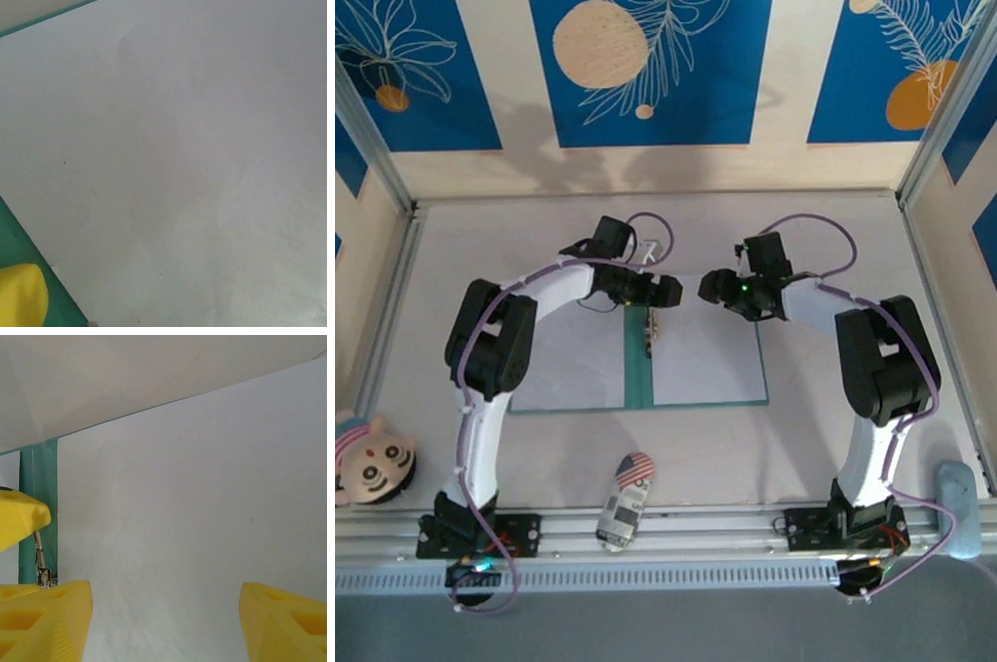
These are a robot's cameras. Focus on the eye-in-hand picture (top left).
In this wrist-cam shot, should you move up or down to point straight at the white sheet at column 221, row 144? -> Shift up.
how far is the white sheet at column 221, row 144 in front of gripper along the direction its pointing
Round it. -> It's 5cm.
